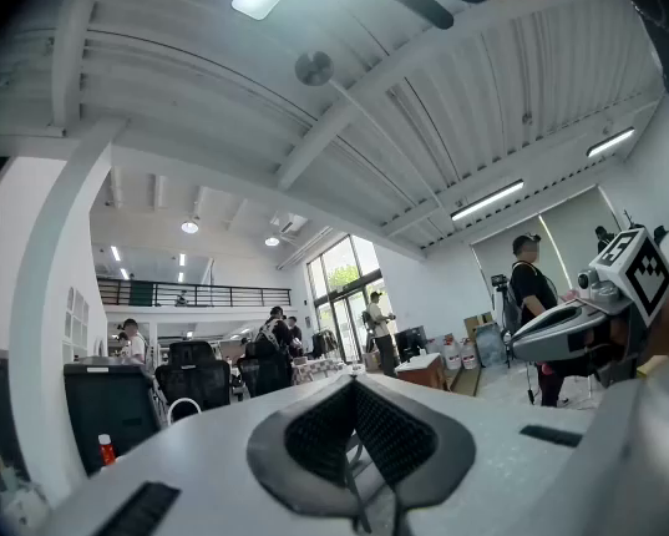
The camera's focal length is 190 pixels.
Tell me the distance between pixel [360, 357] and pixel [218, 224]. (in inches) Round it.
About 288 inches
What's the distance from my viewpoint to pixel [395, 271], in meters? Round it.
About 5.05 meters
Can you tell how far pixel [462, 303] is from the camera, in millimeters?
About 3740 millimeters
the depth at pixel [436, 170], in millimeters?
About 2055 millimeters
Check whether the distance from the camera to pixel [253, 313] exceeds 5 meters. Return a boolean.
True
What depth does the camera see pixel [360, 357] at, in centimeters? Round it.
About 577 centimeters
